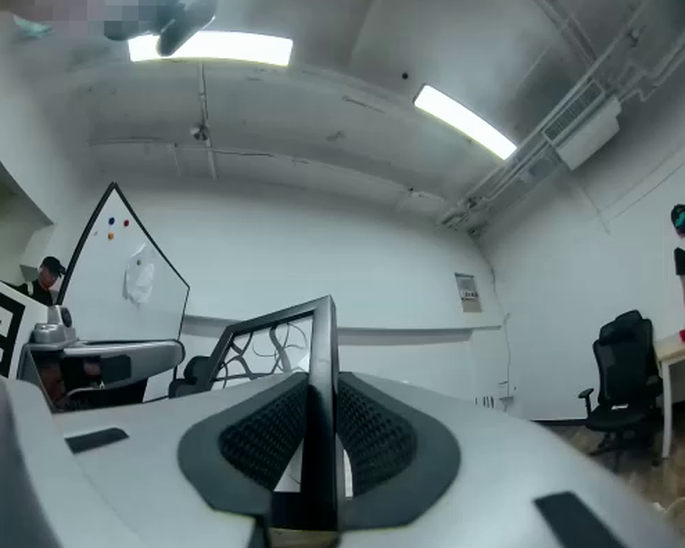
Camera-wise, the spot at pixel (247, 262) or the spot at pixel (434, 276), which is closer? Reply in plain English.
Between the spot at pixel (247, 262) and the spot at pixel (434, 276), the one closer to the camera is the spot at pixel (247, 262).
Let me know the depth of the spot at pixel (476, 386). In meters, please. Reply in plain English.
In camera coordinates, the spot at pixel (476, 386) has a depth of 2.2 metres.
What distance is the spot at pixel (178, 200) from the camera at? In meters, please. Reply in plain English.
The scene depth at the spot at pixel (178, 200) is 1.8 metres.
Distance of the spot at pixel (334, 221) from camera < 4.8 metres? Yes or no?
yes
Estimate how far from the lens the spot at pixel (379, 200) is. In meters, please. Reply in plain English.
The distance from the camera to the spot at pixel (379, 200) is 2.6 metres.
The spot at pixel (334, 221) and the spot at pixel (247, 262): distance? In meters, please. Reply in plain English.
Measured in 3D, the distance from the spot at pixel (334, 221) to the spot at pixel (247, 262) is 1.1 metres.
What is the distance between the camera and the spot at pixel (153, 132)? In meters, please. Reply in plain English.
The spot at pixel (153, 132) lies at roughly 1.5 metres from the camera.
